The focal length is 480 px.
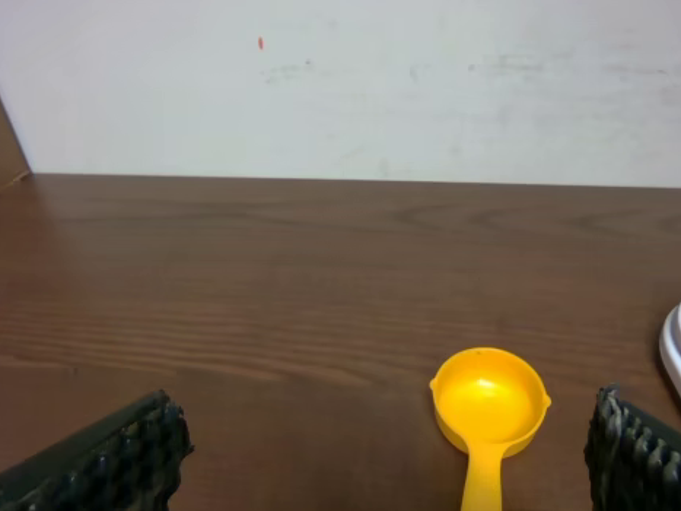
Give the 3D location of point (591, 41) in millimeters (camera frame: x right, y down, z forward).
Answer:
(275, -235, 492)

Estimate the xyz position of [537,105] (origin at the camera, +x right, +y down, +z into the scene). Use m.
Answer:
(0.232, -0.176, 0.535)

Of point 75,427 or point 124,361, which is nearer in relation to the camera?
point 75,427

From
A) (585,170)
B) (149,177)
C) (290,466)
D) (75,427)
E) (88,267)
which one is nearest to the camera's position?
(290,466)

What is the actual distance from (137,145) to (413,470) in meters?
0.561

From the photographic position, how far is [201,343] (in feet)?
1.209

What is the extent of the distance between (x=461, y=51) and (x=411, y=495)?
0.459 metres

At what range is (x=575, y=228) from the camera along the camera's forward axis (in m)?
0.480

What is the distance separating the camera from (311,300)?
407 mm

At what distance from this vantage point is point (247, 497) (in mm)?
260

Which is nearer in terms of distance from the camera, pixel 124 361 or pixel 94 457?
pixel 94 457

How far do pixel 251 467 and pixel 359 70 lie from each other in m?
0.441

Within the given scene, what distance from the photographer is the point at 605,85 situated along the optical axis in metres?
0.511

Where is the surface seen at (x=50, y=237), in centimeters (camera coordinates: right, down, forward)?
(-30.8, -1.9, 53.7)

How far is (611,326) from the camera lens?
348 millimetres

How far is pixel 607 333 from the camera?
341 millimetres

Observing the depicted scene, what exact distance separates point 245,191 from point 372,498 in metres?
0.434

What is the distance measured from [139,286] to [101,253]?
88mm

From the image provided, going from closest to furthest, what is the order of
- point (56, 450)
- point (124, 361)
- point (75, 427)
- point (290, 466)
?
point (56, 450), point (290, 466), point (75, 427), point (124, 361)

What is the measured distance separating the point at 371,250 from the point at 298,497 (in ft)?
0.845

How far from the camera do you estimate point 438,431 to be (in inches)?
11.15

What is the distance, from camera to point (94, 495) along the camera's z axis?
0.074 m

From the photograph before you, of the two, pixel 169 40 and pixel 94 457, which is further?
pixel 169 40
